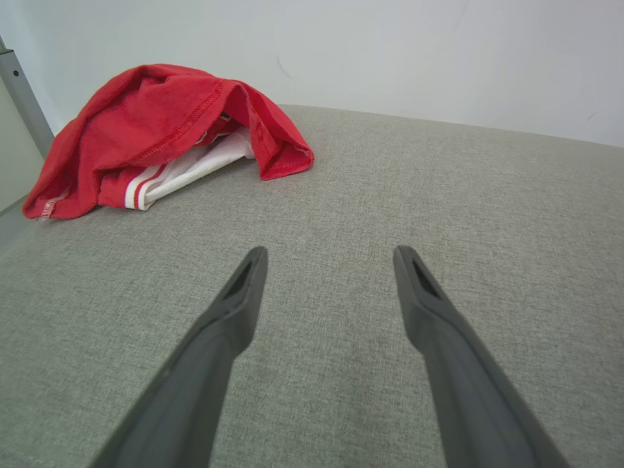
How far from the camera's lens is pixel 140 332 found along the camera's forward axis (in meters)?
0.172

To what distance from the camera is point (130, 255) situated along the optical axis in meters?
0.211

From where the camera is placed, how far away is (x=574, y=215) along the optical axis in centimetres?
22.5

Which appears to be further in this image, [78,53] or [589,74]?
[78,53]

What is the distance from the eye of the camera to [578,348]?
15.3cm

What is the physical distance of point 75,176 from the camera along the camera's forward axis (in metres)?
0.259

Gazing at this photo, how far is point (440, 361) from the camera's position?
70 mm

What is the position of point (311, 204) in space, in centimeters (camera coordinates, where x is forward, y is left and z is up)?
(24.2, 0.1, 2.3)

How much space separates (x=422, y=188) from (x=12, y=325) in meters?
0.293

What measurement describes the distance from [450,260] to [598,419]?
108mm

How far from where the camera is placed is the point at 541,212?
22.8 centimetres

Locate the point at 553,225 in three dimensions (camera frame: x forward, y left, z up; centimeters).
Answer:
(21.7, -17.7, 0.6)

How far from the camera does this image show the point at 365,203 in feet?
0.793

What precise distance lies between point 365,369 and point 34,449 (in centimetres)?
16.8

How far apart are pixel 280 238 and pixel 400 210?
0.092 m

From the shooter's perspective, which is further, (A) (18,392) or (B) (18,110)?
(B) (18,110)

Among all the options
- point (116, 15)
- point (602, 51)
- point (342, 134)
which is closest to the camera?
point (342, 134)

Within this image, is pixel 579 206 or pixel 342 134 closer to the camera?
pixel 579 206

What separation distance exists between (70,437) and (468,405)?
18.3cm

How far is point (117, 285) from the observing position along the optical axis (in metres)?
0.194

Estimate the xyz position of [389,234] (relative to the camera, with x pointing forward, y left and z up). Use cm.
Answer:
(21.5, -5.4, -0.1)

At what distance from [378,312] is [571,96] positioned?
23.33 inches

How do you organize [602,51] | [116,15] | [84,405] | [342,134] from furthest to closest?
1. [116,15]
2. [602,51]
3. [342,134]
4. [84,405]
